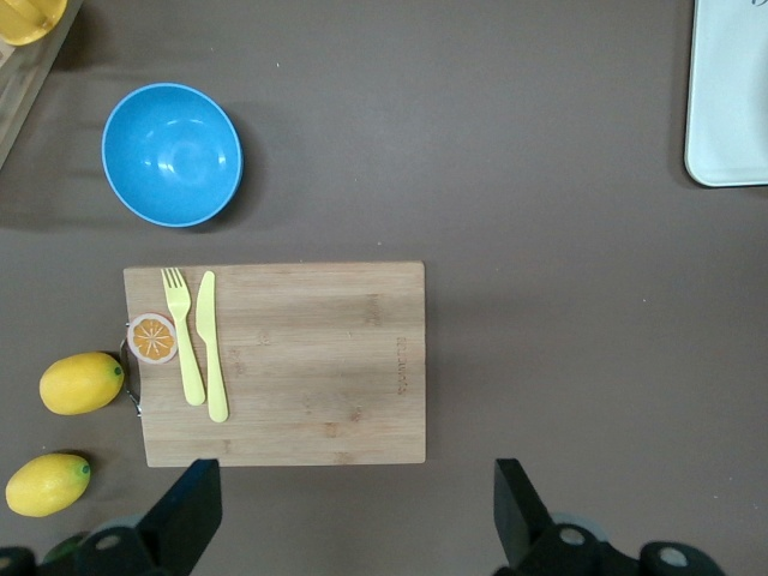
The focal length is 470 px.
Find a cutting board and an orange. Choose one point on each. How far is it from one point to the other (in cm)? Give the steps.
Cutting board: pixel (321, 341), depth ≈ 52.0 cm
Orange: pixel (153, 345), depth ≈ 51.6 cm
Offset in the image plane ≈ 18.7 cm
Depth offset = 52.0 − 51.6 = 0.4 cm
Distance = √(offset in the image plane² + depth offset²) = √(18.7² + 0.4²) = 18.7 cm
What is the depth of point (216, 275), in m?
0.508
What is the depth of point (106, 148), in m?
0.446
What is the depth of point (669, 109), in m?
0.492
